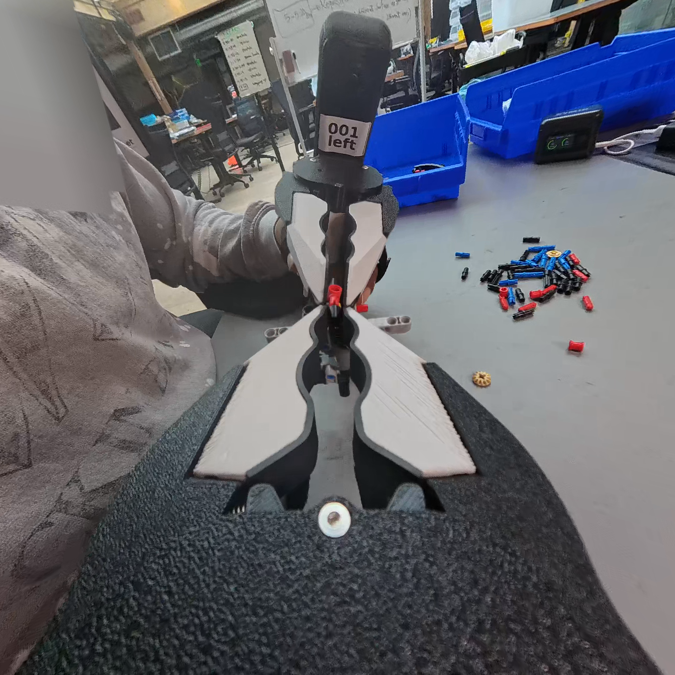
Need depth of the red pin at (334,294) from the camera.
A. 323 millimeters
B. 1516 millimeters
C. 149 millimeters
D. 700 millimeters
C
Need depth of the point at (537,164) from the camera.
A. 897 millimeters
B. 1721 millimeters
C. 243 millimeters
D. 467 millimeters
D
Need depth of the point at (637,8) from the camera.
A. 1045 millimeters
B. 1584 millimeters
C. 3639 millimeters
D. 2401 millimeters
C
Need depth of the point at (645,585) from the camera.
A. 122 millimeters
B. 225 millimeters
A
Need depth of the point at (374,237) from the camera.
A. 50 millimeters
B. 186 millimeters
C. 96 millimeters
B
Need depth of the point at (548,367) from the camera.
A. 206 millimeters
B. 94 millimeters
A
